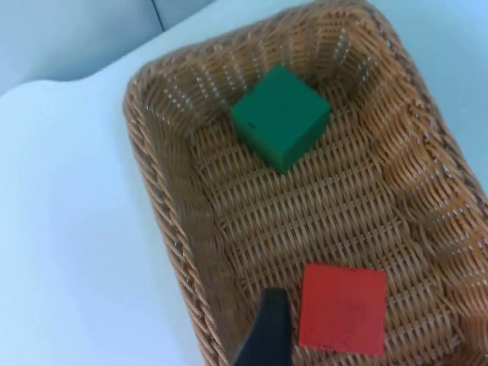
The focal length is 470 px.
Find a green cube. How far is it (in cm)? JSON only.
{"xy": [281, 116], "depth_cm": 31.7}
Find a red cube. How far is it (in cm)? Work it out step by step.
Location: (342, 309)
Endpoints: (300, 304), (385, 314)
Size in pixels = sqrt((385 - 300)^2 + (314 - 304)^2) = 86 px
Actual size: about 5.0 cm
Depth = focal length * actual size / size in pixels = 470 * 5.0 / 86 = 27.3 cm
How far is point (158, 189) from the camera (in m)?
0.306
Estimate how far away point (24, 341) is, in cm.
34.7
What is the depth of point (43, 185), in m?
0.379
